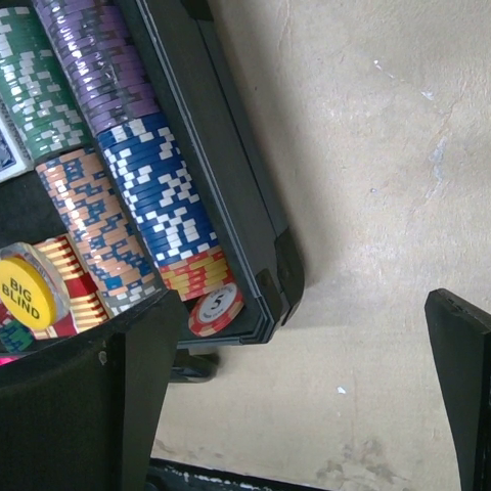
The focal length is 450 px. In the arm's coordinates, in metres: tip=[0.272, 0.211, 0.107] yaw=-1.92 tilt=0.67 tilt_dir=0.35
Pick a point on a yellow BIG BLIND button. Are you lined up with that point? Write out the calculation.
Yellow BIG BLIND button: at (24, 291)
Spot straight below the gripper: (390, 218)
Gap right in the picture: about -0.201 m
Gap up in the picture: about -0.054 m
Picture right, in the arm's axes = (cos(yaw), sin(yaw)) = (cos(-1.92), sin(-1.92)) = (-0.342, -0.940)
Picture up, in the arm's axes = (-sin(yaw), cos(yaw)) = (0.940, -0.342)
Move = gap right * picture right + gap up * picture up = -0.201 * (-0.342, -0.940) + (-0.054) * (0.940, -0.342) = (0.018, 0.207) m
New position = tip + move = (0.272, 0.211) + (0.018, 0.207) = (0.290, 0.418) m
Distance to move = sqrt(0.018^2 + 0.207^2) = 0.208 m
Lined up (within 0.02 m)? 0.208 >= 0.02, so no
